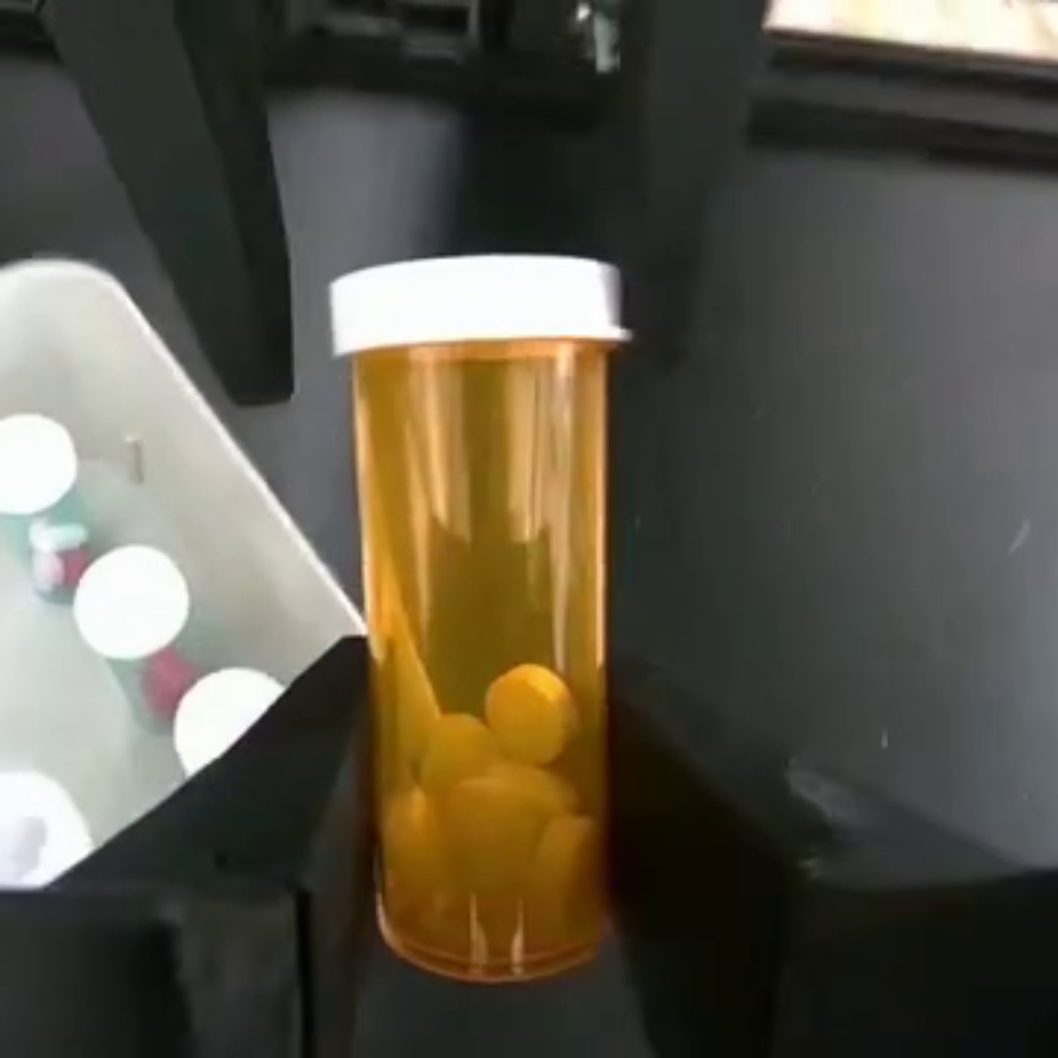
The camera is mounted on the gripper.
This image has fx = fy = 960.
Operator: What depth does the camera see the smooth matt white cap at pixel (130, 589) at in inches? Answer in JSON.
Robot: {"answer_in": 9.2}
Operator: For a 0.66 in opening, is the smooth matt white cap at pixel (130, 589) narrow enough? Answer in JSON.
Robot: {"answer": false}
